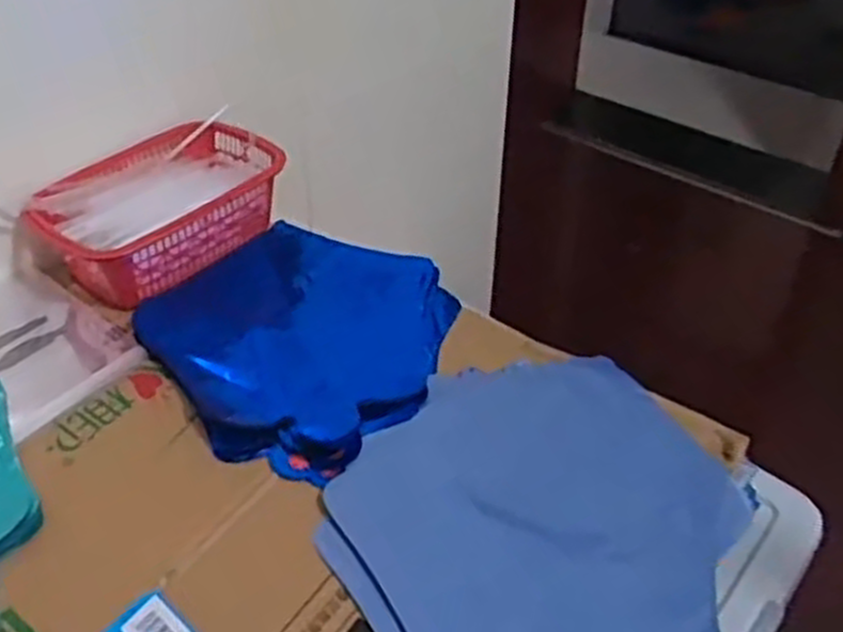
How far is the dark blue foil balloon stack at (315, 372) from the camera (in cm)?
69.8
